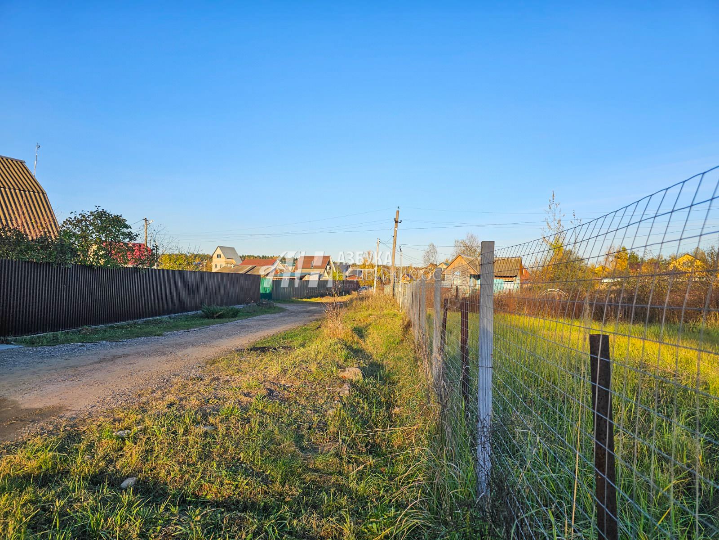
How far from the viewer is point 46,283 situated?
1106 centimetres

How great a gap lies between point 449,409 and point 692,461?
1.66 m

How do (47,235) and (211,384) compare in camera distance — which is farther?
(47,235)

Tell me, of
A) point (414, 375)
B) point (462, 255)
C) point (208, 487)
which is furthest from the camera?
point (414, 375)

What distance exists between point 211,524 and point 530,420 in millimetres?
2128

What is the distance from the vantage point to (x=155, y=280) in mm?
16344

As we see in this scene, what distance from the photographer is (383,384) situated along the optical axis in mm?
5984

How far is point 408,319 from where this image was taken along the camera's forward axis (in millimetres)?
12375

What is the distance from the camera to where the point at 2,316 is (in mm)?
9758

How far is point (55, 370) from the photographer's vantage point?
6.55 meters

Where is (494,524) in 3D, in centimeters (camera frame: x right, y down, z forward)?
(67, 125, 214)

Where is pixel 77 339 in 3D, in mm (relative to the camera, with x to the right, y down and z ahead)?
(-6390, 1561, 9867)

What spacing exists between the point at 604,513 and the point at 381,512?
1585 millimetres

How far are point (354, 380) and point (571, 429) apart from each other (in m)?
3.50

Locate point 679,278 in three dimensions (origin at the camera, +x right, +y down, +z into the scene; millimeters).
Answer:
(1154, 30, 1574)

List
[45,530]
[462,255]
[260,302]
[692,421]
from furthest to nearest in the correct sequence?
[260,302]
[462,255]
[692,421]
[45,530]

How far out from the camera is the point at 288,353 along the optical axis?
8055 millimetres

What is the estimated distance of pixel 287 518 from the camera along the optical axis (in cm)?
272

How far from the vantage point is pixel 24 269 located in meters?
10.5

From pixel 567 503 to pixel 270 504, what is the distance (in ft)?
6.00

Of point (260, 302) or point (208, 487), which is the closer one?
point (208, 487)

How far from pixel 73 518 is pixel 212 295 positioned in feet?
65.2

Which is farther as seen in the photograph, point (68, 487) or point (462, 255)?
point (462, 255)
